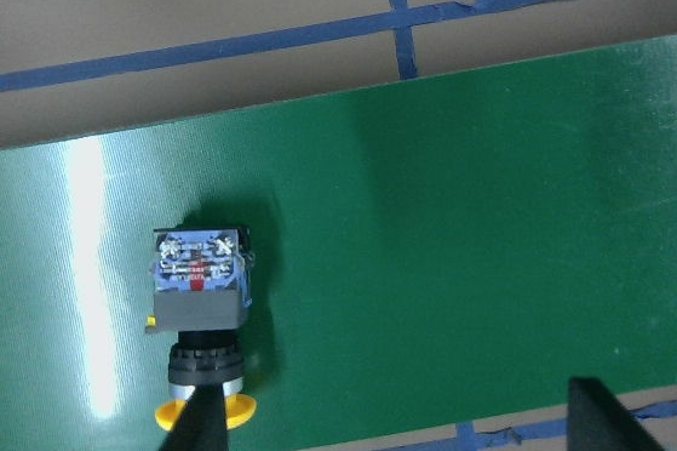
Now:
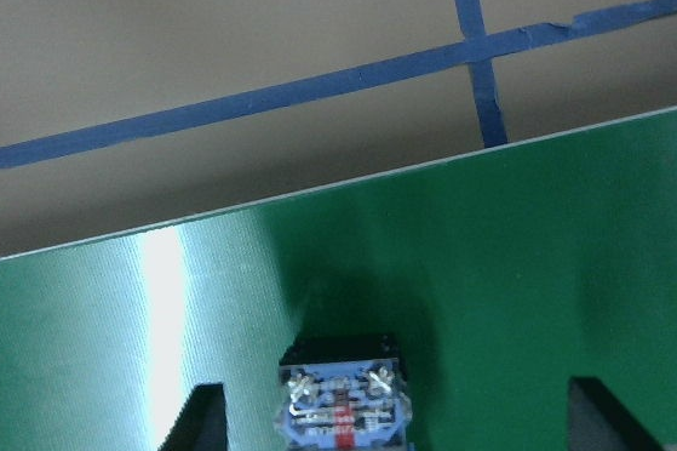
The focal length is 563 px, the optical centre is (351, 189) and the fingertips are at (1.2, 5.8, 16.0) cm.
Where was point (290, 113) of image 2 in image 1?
[249, 59]
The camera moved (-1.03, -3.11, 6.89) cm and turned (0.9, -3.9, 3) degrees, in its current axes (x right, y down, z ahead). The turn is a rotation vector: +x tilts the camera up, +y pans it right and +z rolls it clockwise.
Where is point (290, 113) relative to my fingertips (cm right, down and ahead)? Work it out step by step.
In image 1: (249, 59)
Lens distortion: small
With the camera's turn undone = (249, 59) rotated by (-0.9, 3.9, -3) degrees = (282, 74)
Disparity in y = 74 − 113 = -39 px
Pixels from centre = 74 − 189 = -115 px
Depth = (focal length × move down − pixels from centre × move ahead) ÷ disparity = (563 × (-3.11) − (-115) × 6.89) ÷ (-39) = (-1750.93 − (-792.35)) ÷ (-39) = -958.58 ÷ (-39) = 24.6 cm
Right of the camera = (x − centre x) × depth ÷ focal length = (290 − 351) × 24.6 ÷ 563 = -2.7 cm
Down from the camera = (y − centre y) × depth ÷ focal length = (113 − 189) × 24.6 ÷ 563 = -3.3 cm
Offset = (right, down, depth) − fingertips = (-2.7, -3.3, 24.6) − (1.2, 5.8, 16.0) = (-3.9, -9.1, 8.6) cm
Between the fingers? no
